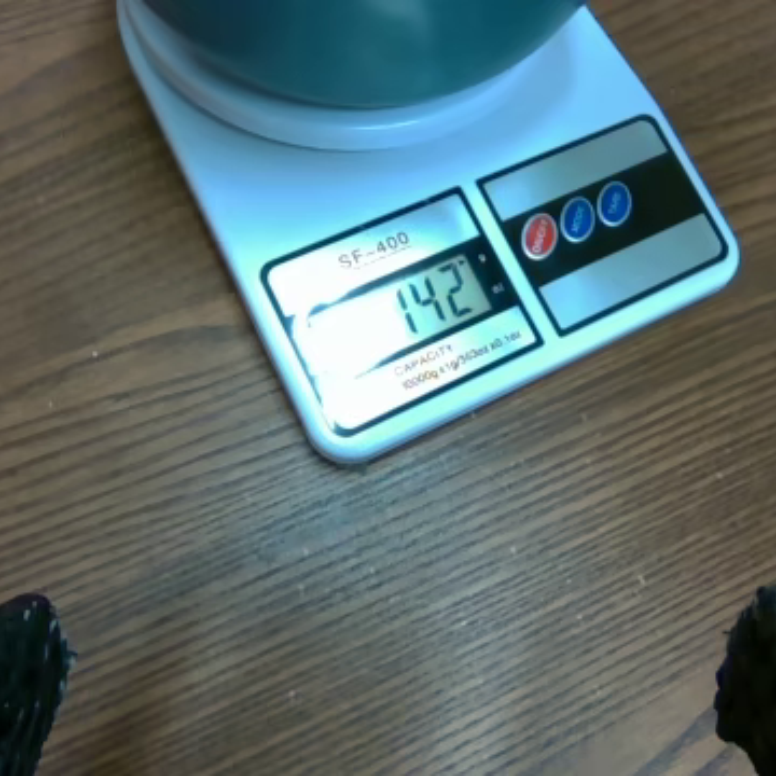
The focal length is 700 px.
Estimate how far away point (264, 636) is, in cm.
19.1
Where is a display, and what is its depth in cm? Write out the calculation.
Pixel: (358, 330)
Opposite edges: (305, 354), (482, 285)
Size in pixels = sqrt((482 - 305)^2 + (354 - 285)^2) = 190 px
Real size: about 5.7 cm
Depth = focal length * real size / size in pixels = 700 * 5.7 / 190 = 21.0 cm
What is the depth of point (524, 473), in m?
0.21
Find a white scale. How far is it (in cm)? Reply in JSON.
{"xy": [464, 233], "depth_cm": 21.4}
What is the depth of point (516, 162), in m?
0.22
